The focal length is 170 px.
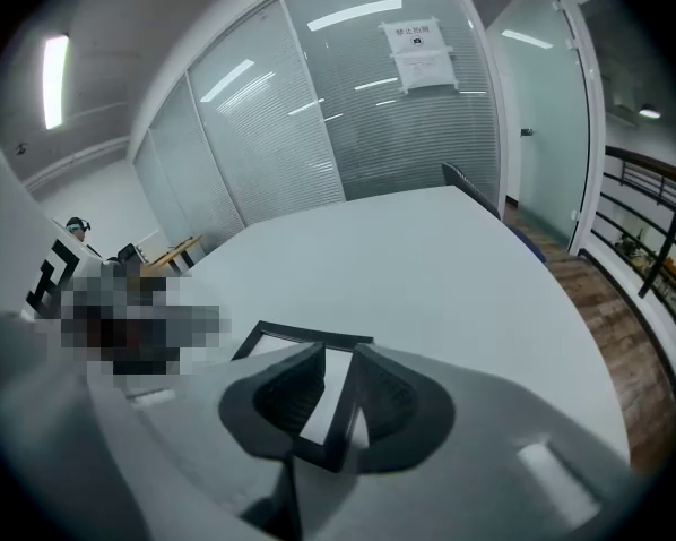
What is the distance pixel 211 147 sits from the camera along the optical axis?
111.7 centimetres

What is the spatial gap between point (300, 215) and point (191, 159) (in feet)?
5.596

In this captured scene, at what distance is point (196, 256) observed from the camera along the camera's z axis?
6.805ft

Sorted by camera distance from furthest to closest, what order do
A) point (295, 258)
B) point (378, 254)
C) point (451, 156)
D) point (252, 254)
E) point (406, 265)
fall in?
1. point (451, 156)
2. point (252, 254)
3. point (295, 258)
4. point (378, 254)
5. point (406, 265)

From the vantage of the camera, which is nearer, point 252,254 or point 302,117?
point 252,254

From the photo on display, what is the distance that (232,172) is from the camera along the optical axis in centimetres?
124.5

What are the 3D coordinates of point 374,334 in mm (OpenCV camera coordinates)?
(40, 70, 179)

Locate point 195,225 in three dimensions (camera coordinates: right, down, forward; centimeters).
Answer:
(-190.3, -56.8, 182.9)

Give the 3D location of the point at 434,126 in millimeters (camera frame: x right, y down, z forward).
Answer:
(583, -850, 741)

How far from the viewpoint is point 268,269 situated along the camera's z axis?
0.374 m

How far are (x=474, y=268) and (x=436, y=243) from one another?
3.38 inches

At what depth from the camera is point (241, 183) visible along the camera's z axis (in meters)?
1.302

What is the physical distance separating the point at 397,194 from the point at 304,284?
0.505m

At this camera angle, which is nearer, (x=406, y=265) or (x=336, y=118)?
(x=406, y=265)

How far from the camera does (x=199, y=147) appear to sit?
1.132 metres

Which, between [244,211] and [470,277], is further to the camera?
[244,211]

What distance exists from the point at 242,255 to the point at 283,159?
979 mm

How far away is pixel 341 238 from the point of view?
0.397 meters

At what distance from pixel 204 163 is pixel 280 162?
0.923 meters

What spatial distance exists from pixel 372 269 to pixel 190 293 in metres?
0.496

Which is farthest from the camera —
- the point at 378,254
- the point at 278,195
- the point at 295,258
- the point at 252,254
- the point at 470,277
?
the point at 278,195

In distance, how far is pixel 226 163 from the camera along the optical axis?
119.7 centimetres

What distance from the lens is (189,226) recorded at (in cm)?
188.2
